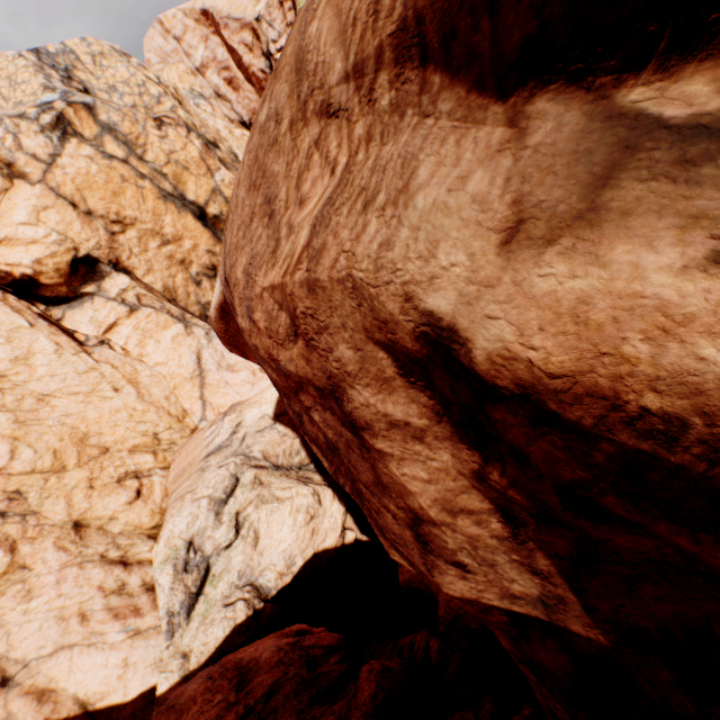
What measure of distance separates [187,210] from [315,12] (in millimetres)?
23209

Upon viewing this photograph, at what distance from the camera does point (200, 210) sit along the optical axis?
2402cm

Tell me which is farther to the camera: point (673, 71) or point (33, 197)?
point (33, 197)

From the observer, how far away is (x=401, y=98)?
2.96 meters

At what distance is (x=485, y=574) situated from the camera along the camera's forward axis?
12.8 ft

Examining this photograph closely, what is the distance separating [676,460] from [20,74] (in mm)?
31067

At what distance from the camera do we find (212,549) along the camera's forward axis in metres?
11.9

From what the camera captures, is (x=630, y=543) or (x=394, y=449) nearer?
(x=630, y=543)

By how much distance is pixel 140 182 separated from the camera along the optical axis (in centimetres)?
2127

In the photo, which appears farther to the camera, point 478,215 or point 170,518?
point 170,518

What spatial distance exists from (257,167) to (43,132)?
2251cm

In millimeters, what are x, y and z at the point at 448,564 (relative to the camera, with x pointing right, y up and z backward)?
(1015, -2346, -4137)

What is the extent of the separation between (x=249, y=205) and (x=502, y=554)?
16.2 ft

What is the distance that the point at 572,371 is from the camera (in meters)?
1.83

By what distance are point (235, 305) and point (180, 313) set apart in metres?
17.6

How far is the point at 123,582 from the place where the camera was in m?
11.9

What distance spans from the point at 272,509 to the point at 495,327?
1287 cm

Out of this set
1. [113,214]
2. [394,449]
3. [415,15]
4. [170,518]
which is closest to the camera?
[415,15]

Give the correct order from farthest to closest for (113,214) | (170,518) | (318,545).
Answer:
(113,214), (318,545), (170,518)

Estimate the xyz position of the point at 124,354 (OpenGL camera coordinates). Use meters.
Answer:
(-12.07, 0.26, -18.44)

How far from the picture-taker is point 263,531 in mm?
12703

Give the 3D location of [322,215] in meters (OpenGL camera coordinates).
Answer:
(-0.35, 1.36, -3.38)

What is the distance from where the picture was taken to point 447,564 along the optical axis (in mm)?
4160
